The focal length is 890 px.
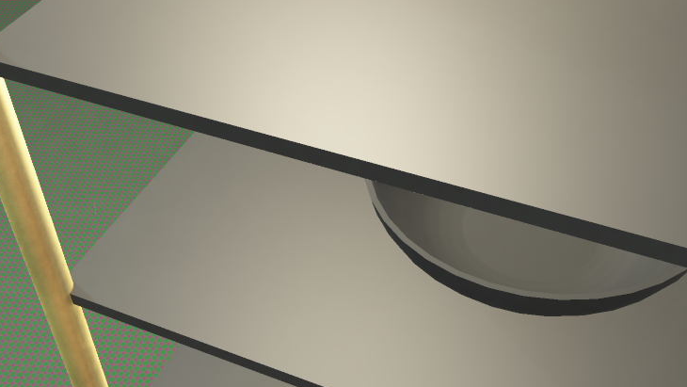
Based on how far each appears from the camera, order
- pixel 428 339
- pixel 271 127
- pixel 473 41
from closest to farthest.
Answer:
pixel 271 127
pixel 473 41
pixel 428 339

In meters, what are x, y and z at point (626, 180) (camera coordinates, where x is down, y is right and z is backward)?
(-0.004, 0.090, -0.283)

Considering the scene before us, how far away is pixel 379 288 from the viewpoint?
435 mm

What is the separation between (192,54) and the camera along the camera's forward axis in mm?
342

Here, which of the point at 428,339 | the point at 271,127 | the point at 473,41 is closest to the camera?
the point at 271,127

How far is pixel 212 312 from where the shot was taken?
0.43m

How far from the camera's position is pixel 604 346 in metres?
0.41

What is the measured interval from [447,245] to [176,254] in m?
0.14

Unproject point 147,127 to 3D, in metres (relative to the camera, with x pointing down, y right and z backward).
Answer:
(-0.199, -0.592, -2.660)

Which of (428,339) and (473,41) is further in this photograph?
(428,339)

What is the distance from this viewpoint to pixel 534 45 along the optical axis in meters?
0.34

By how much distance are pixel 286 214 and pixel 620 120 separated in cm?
21.4

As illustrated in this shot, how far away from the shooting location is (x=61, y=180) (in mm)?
2492

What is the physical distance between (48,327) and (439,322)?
1862 millimetres

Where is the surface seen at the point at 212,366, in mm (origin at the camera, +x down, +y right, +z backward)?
(112, -85, -572)

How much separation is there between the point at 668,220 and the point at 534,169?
0.04 m

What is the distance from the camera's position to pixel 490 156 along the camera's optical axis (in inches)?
11.54

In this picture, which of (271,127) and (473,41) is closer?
(271,127)

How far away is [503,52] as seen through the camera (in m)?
0.34

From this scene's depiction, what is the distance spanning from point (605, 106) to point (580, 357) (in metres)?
0.14

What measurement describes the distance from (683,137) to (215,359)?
1.194 feet

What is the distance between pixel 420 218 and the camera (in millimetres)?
454
